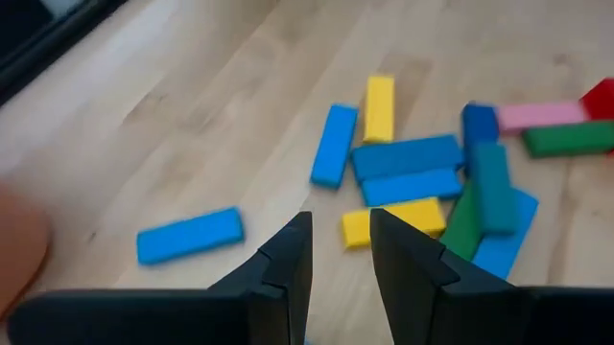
**If you walked around to the far side and faced the camera, would the yellow bar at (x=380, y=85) be on your right or left relative to the green block at (x=585, y=138)?**
Right.

**Would 'it's to the right of the green block at (x=585, y=138)' be a correct hint for locating the yellow bar in this photo?**
No.

